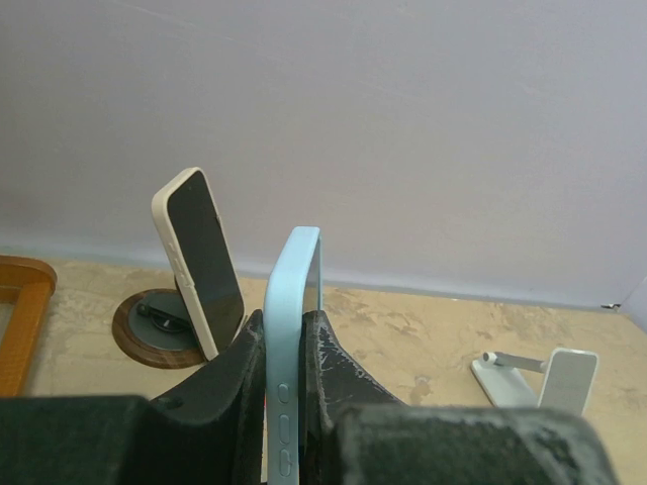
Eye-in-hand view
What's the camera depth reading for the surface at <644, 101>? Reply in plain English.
Relative to the camera, the surface at <644, 101> sits at a depth of 22 inches.
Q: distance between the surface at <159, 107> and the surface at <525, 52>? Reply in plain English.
The direct distance between the surface at <159, 107> and the surface at <525, 52> works out to 15 inches.
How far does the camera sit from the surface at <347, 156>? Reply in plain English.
The depth of the surface at <347, 156> is 18 inches.
